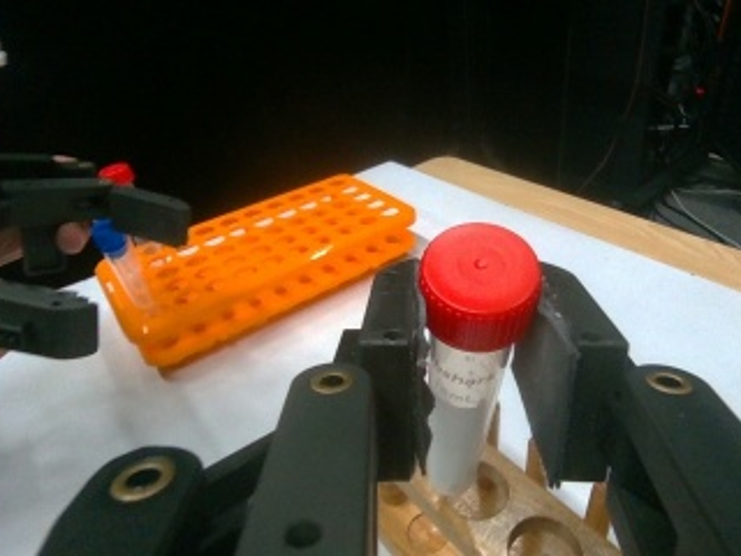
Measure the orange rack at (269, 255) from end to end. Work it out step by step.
True size ≈ 23.5 cm
Edges: (121, 321), (397, 201)
Size in the image = √((397 - 121)² + (321 - 201)²) = 301 px
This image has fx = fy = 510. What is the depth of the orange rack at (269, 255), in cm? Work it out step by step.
Depth = focal length · true size / size in the image = 510 · 23.5 / 301 = 39.8 cm
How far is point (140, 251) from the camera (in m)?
0.41
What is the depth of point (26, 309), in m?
0.17
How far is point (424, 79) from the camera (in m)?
1.55
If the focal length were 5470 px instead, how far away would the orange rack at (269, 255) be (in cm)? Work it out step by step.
Depth = focal length · true size / size in the image = 5470 · 23.5 / 301 = 427.1 cm
